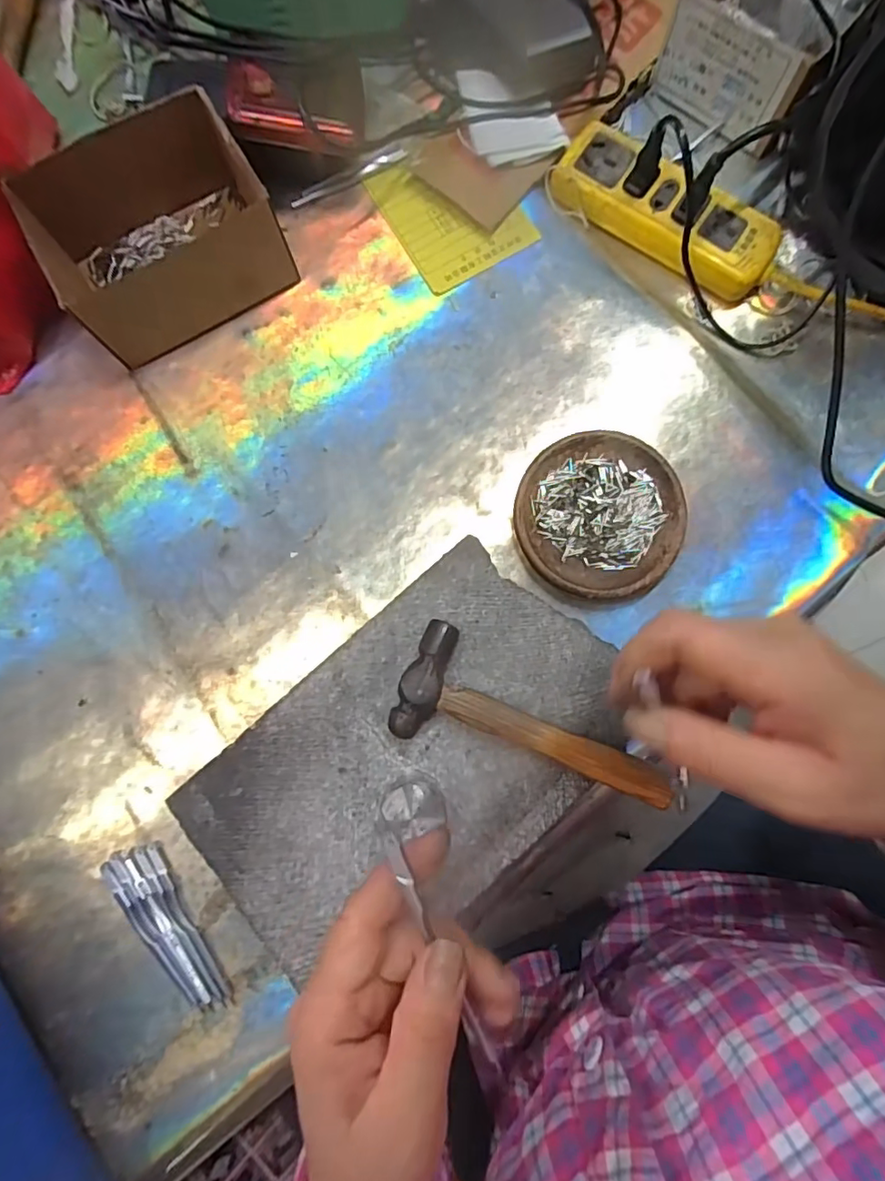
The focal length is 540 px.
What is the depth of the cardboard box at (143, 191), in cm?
38.8
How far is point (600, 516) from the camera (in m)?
0.362
